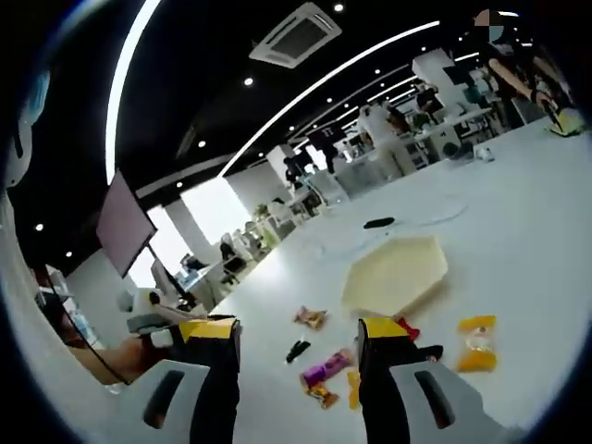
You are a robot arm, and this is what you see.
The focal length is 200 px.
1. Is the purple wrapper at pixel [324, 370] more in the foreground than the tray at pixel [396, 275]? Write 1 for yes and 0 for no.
1
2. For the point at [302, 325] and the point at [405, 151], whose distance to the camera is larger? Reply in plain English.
Looking at the point at [302, 325] and the point at [405, 151], the one further back is the point at [405, 151].
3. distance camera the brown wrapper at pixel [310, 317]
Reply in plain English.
The photo places the brown wrapper at pixel [310, 317] at a depth of 0.35 m.
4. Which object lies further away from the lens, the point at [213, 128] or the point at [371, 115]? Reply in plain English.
Of the two, the point at [213, 128] and the point at [371, 115], the farther is the point at [213, 128].
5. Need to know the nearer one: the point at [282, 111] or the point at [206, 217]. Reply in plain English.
Measured from the camera, the closer of the point at [282, 111] and the point at [206, 217] is the point at [282, 111].
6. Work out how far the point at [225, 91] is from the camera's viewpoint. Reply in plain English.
The depth of the point at [225, 91] is 2.40 m.
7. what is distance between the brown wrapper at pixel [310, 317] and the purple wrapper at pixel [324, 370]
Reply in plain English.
Measured point to point, the brown wrapper at pixel [310, 317] and the purple wrapper at pixel [324, 370] are 0.14 m apart.
